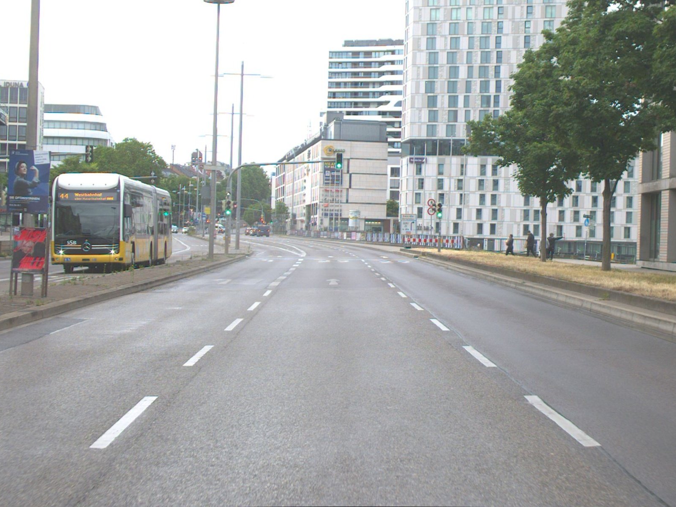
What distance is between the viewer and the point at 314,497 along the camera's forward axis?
845 cm

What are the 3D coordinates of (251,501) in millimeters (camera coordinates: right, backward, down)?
(-497, -8341, 1416)

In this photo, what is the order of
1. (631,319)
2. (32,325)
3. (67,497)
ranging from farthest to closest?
(631,319) → (32,325) → (67,497)

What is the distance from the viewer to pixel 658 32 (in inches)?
1369

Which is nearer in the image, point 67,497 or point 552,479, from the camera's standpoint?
point 67,497

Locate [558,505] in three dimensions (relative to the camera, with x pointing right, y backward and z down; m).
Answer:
(1.26, -8.26, 1.43)

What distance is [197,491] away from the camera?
28.5 feet

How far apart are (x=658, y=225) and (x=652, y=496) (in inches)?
2421

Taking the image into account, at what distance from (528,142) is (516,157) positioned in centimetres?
206

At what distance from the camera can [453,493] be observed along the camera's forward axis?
871 cm

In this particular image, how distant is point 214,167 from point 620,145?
76.4 feet

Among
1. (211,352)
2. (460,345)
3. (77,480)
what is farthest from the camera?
(460,345)

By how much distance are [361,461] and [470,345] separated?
34.7ft

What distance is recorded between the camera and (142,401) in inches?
518

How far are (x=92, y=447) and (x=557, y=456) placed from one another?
3.30 m

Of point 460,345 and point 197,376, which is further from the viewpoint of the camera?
point 460,345

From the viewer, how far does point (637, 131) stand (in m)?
52.0

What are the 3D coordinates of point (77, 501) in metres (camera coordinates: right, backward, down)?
(-1.48, -8.23, 1.40)

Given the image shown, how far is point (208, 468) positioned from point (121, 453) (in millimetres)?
863

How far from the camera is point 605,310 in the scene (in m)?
27.9

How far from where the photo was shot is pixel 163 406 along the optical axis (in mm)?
12745

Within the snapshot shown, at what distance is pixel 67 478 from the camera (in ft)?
29.8

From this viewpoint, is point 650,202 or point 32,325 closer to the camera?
point 32,325
